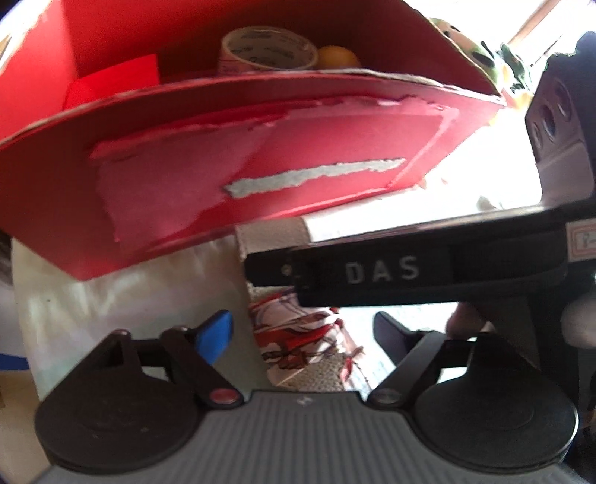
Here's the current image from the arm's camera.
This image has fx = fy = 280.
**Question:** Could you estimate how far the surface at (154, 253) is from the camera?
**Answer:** approx. 0.154 m

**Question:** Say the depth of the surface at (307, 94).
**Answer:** approx. 0.084 m

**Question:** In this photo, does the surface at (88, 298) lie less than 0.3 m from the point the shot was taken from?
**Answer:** yes

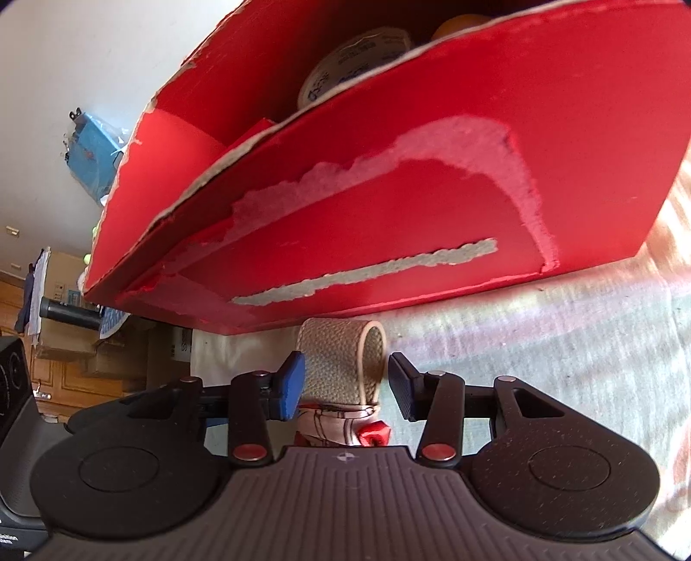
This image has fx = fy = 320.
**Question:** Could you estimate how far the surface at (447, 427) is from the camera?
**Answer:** approx. 0.065 m

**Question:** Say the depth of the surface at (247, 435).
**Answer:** approx. 0.062 m

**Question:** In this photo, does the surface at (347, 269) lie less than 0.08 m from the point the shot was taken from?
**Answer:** no

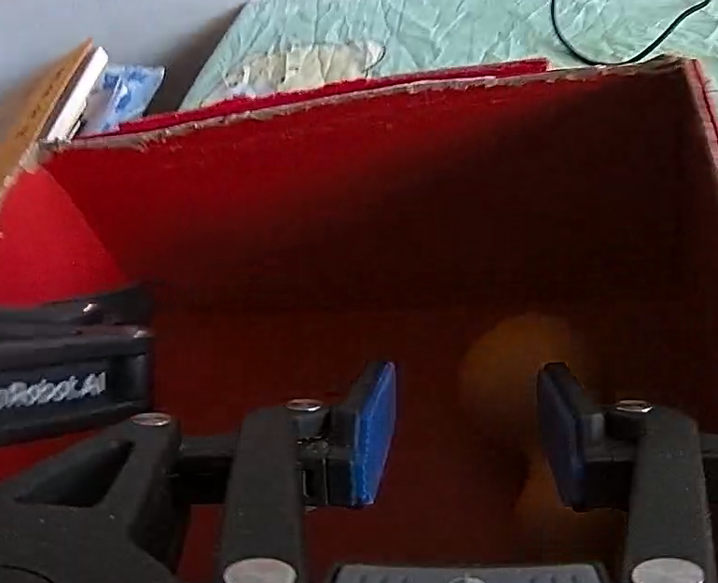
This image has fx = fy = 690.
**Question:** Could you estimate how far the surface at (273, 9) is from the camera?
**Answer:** approx. 0.631 m

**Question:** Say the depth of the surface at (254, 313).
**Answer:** approx. 0.378 m

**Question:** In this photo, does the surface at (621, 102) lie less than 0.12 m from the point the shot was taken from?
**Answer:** no

